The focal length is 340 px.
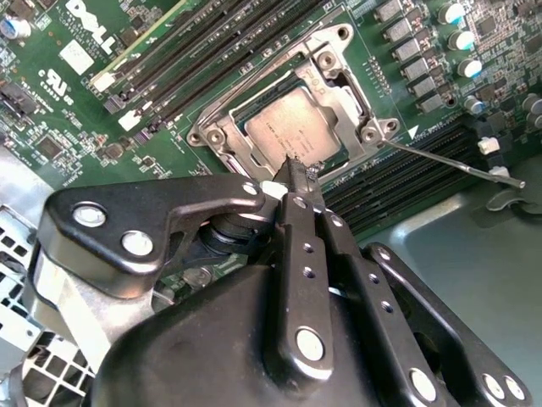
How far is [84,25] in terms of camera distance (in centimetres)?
15.9

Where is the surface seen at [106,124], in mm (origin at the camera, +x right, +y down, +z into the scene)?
(-91, -43, 185)

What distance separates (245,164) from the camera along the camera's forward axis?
0.19 meters

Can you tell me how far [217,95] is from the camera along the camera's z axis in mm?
175

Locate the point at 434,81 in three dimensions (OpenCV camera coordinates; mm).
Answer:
(82, -60, 167)

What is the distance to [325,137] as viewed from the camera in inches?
7.07

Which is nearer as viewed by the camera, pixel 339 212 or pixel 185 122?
pixel 185 122

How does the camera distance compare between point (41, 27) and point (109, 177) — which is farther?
point (109, 177)

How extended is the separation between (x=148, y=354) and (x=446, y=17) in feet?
0.57

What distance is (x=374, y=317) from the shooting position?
7.8cm

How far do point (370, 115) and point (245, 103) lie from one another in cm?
6.6

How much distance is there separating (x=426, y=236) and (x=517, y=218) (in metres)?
0.05

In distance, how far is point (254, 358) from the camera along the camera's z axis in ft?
0.20

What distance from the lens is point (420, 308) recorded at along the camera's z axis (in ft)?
0.33

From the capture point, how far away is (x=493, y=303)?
15.3 cm

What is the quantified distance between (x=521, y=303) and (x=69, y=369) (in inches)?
10.51

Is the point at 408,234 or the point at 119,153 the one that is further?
the point at 408,234

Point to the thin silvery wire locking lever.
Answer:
(449, 162)
